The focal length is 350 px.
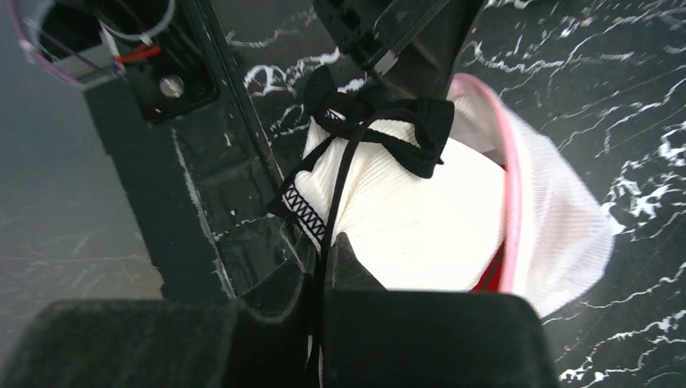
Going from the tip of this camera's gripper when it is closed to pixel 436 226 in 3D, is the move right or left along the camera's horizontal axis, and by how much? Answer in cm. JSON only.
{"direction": "right", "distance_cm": 5.1}

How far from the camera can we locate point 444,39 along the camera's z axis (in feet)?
0.576

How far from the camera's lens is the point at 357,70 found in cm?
30.9

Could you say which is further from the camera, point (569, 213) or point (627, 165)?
point (627, 165)

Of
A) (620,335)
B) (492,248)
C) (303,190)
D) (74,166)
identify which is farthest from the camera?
(74,166)

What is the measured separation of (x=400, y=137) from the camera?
15.5 centimetres

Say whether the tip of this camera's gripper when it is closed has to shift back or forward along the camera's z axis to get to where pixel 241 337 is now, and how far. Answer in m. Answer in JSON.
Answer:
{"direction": "back", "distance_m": 0.113}

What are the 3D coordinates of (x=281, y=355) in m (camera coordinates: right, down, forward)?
(-0.009, 0.024, 0.052)

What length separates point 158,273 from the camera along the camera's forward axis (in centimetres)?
29.4

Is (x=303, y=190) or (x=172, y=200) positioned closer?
(x=303, y=190)

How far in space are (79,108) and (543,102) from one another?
1.343ft

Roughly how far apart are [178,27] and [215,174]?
0.139 meters

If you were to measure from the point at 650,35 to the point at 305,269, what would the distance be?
0.390 m

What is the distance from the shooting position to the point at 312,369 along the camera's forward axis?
0.066 metres

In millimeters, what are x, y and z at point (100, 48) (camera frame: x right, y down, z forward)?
(-221, -135, 315)

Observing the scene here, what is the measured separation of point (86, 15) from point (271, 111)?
0.641 feet

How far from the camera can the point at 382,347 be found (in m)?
0.030

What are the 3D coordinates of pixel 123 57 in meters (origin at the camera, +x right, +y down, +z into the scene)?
(-0.196, -0.124, 0.308)

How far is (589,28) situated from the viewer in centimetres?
31.0

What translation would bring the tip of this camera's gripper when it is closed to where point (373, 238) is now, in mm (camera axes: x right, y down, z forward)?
(21, 0, 5)

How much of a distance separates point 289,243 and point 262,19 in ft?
0.663

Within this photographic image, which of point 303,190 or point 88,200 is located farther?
point 88,200

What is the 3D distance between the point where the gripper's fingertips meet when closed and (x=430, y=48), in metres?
0.110

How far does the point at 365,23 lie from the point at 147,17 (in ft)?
0.813

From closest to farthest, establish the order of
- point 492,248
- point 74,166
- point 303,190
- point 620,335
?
point 303,190
point 492,248
point 620,335
point 74,166

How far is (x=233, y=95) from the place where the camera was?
1.014 ft

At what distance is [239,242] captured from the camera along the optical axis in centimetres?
29.7
